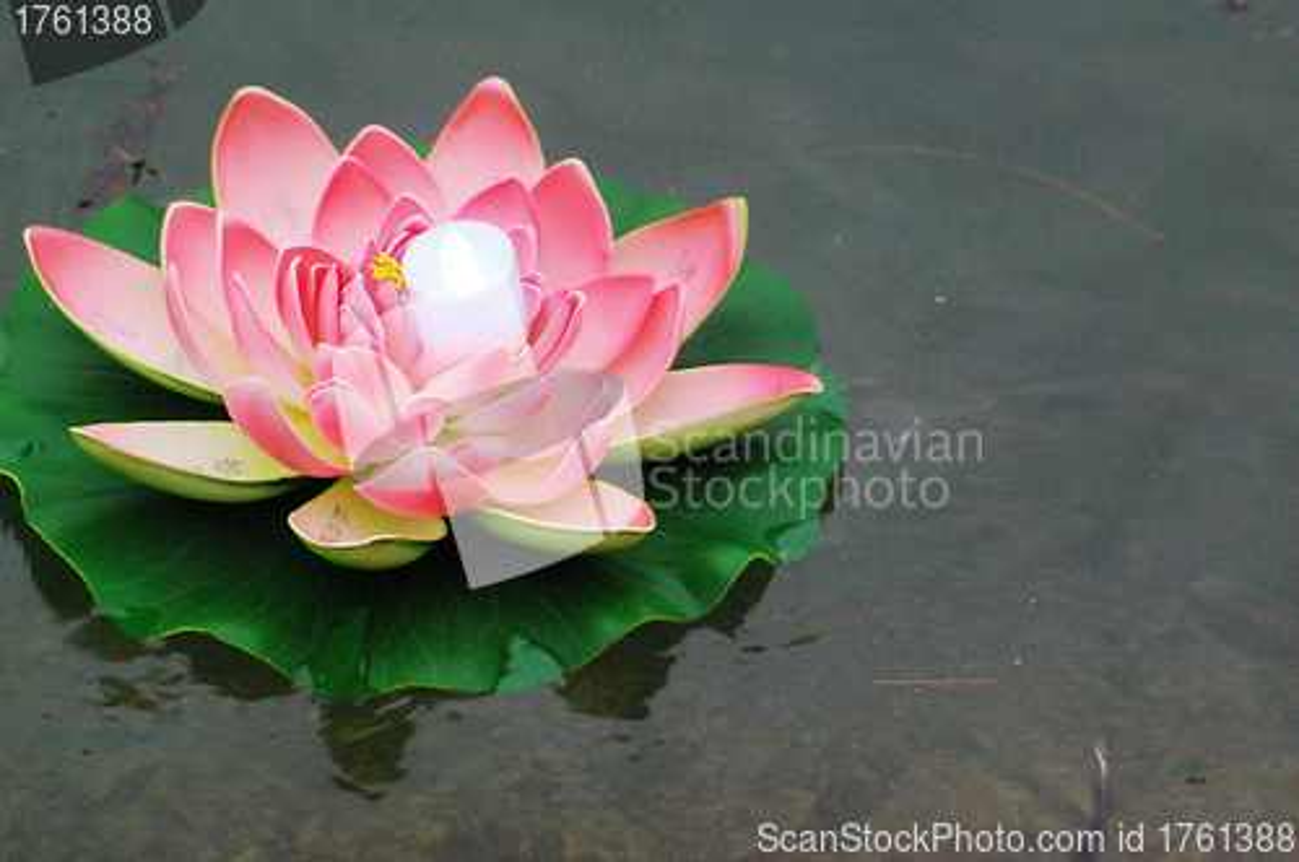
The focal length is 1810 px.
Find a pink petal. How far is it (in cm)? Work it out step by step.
Location: (188, 460)
Endpoints: (74, 437), (297, 481)
Apparent size = sqrt((297 - 74)**2 + (481 - 437)**2) = 227 px
Real size ~ 7.0 cm
Distance from the camera = focal length * real size / apparent size = 1810 * 7.0 / 227 = 55.8 cm
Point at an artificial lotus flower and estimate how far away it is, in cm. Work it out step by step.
Location: (409, 351)
Endpoints: (42, 281), (814, 382)
Apparent size = sqrt((814 - 42)**2 + (382 - 281)**2) = 779 px
Real size ~ 24.7 cm
Distance from the camera = focal length * real size / apparent size = 1810 * 24.7 / 779 = 57.4 cm
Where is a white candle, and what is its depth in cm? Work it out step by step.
Location: (466, 284)
Endpoints: (422, 234), (520, 346)
Apparent size = sqrt((520 - 422)**2 + (346 - 234)**2) = 149 px
Real size ~ 4.6 cm
Distance from the camera = focal length * real size / apparent size = 1810 * 4.6 / 149 = 55.9 cm
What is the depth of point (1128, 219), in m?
0.735
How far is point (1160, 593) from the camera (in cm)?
61.4
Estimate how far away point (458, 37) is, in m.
0.798
